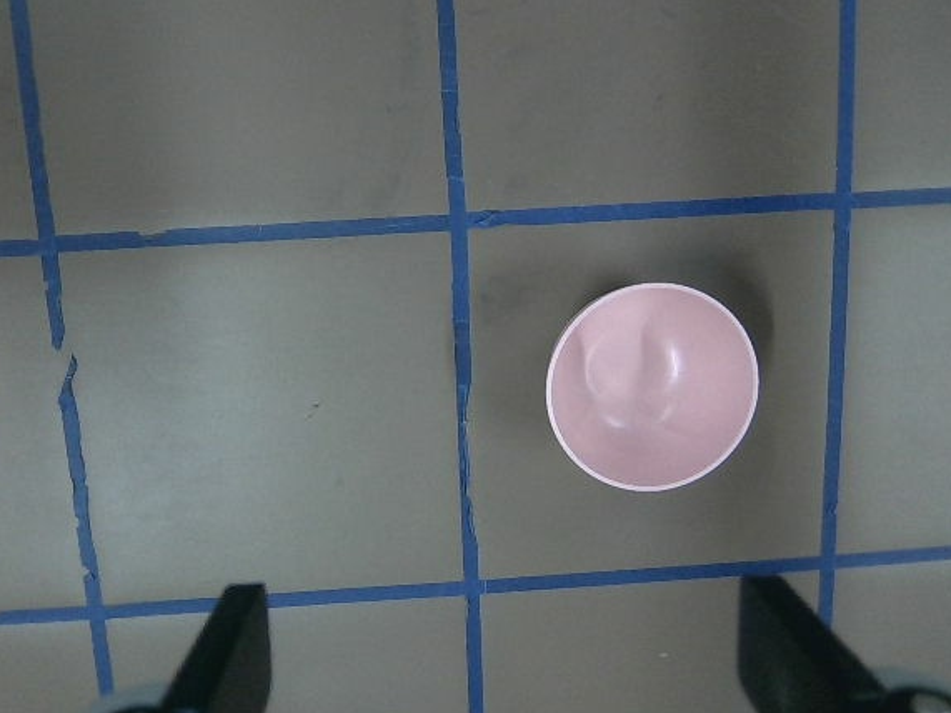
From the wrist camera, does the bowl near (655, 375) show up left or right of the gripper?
Right
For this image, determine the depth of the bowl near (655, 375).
About 18.8 in
